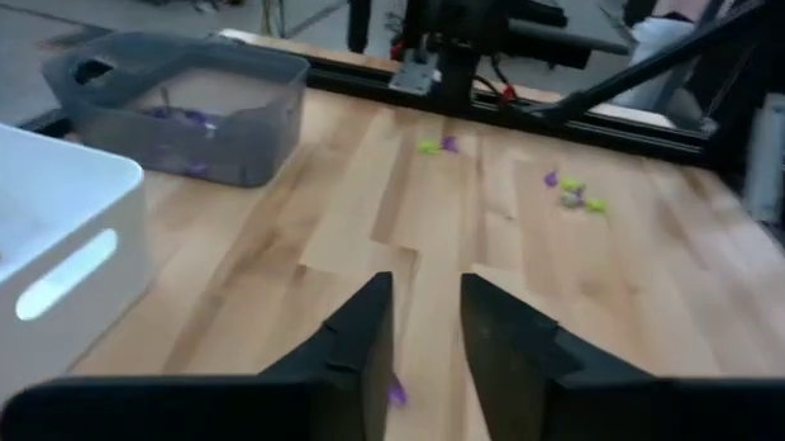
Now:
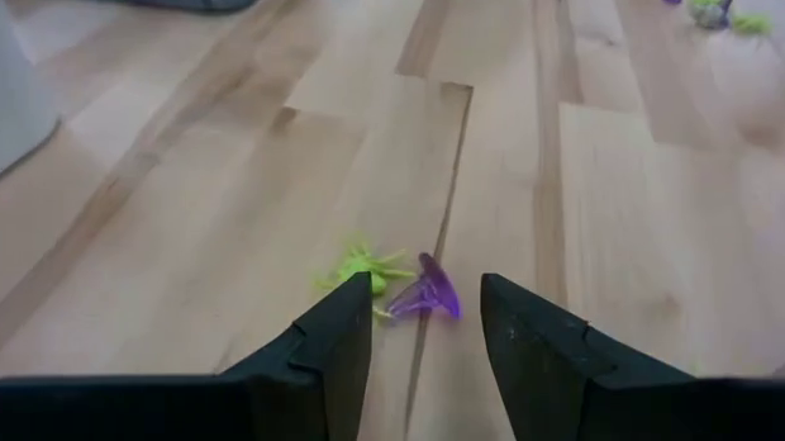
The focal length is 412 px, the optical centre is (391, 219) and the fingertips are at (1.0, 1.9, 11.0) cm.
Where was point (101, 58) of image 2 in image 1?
[175, 221]
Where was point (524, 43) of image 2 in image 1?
[453, 216]
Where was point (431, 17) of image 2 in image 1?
[392, 193]
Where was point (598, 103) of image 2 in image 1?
[496, 263]
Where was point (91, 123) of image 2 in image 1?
[176, 272]
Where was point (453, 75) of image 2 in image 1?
[406, 241]
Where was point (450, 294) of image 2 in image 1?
[403, 393]
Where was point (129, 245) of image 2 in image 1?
[212, 361]
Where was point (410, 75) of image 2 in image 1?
[379, 241]
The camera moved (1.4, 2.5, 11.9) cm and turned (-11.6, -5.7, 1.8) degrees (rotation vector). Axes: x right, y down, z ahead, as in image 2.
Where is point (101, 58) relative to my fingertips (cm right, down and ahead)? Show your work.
Same point in image 1: (175, 221)
Lens distortion: small
Corrected for the turn = (175, 221) rotated by (11.6, 5.7, -1.8) degrees = (221, 144)
Shift in x = 221 - 101 = 120 px
Pixels from centre = 221 - 391 = -170 px
Depth = (focal length * move right - pixels from centre * move ahead) / shift = (412 * 1.4 - (-170) * 11.9) / 120 = (576.8 - (-2023)) / 120 = 2599.8 / 120 = 21.7 cm
Right of the camera ≈ -15.5 cm
Down from the camera ≈ -8.6 cm
From the fingertips = (right, down, depth) - fingertips = (-15.5, -8.6, 21.7) - (1.0, 1.9, 11.0) = (-16.5, -10.5, 10.7) cm
Between the fingers? no
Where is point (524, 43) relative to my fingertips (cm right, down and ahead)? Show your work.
Same point in image 1: (453, 216)
Lens distortion: small
Corrected for the turn = (453, 216) rotated by (11.6, 5.7, -1.8) degrees = (496, 128)
Shift in y = 128 - 43 = 85 px
Pixels from centre = 128 - 219 = -91 px
Depth = (focal length * move down - pixels from centre * move ahead) / shift = (412 * 2.5 - (-91) * 11.9) / 85 = (1030 - (-1082.9)) / 85 = 2112.9 / 85 = 24.9 cm
Right of the camera = (x - centre x) * depth / focal length = (524 - 391) * 24.9 / 412 = 8.0 cm
Down from the camera = (y - centre y) * depth / focal length = (43 - 219) * 24.9 / 412 = -10.6 cm
From the fingertips = (right, down, depth) - fingertips = (8.0, -10.6, 24.9) - (1.0, 1.9, 11.0) = (7.0, -12.5, 13.9) cm
Between the fingers? no
